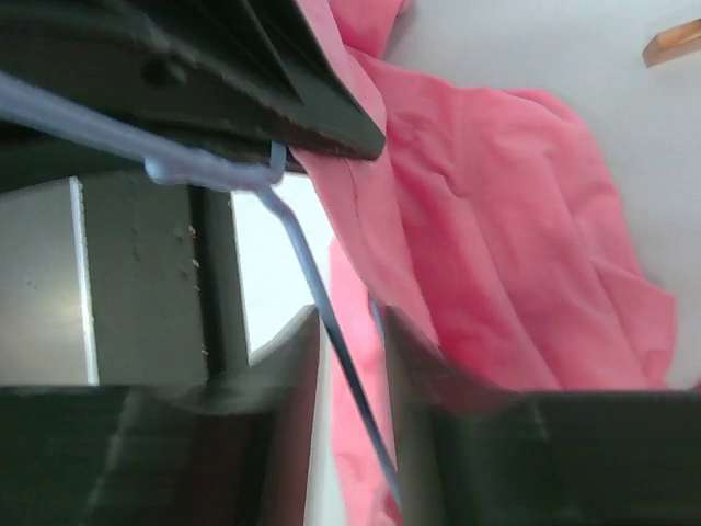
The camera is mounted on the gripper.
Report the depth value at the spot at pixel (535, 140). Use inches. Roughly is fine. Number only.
11

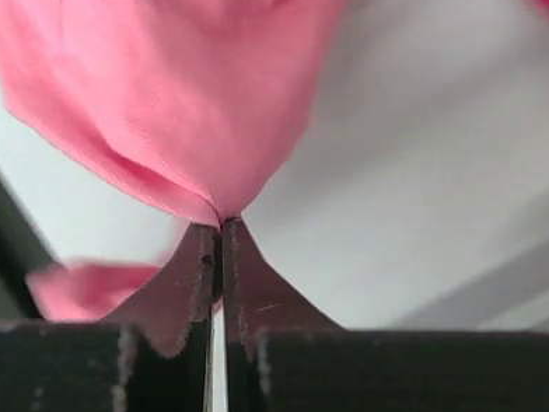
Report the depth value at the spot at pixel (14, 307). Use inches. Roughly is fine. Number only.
14

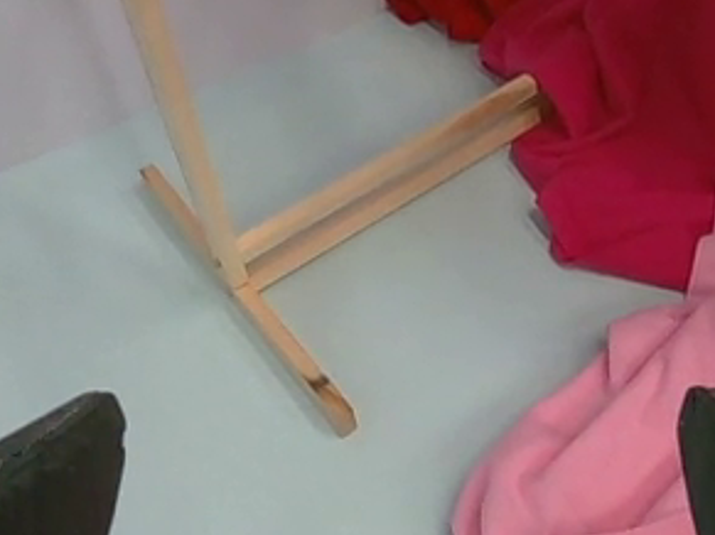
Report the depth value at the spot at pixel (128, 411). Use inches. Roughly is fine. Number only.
24

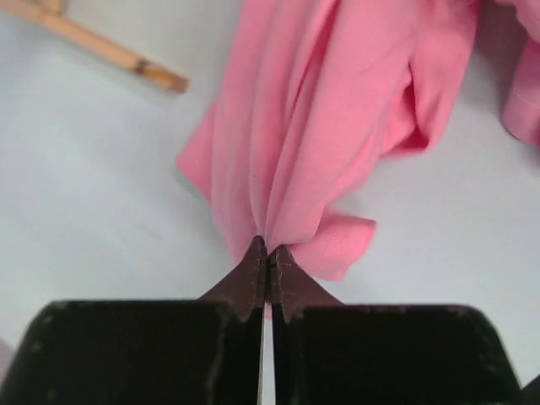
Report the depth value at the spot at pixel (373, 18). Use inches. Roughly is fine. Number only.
7

